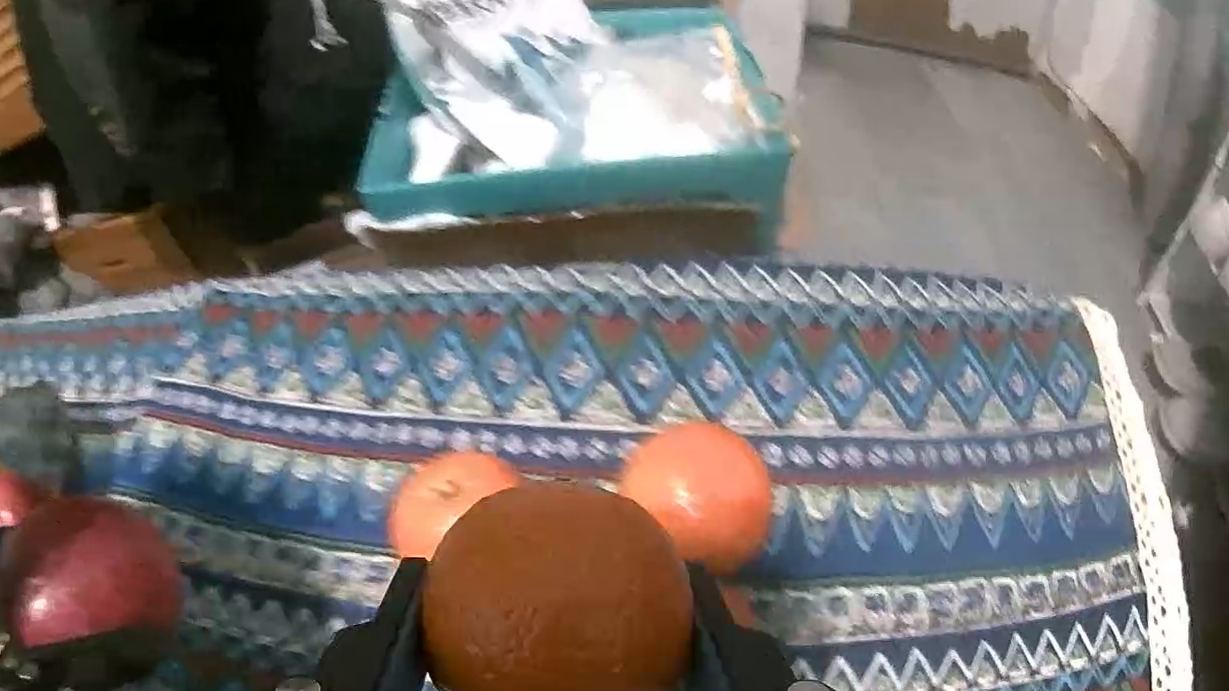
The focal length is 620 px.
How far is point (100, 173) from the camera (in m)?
0.559
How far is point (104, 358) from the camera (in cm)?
38.5
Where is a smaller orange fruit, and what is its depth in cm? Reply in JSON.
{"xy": [435, 495], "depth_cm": 24.5}
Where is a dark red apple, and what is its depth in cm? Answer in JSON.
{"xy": [85, 568], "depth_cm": 13.9}
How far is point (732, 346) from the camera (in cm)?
31.0
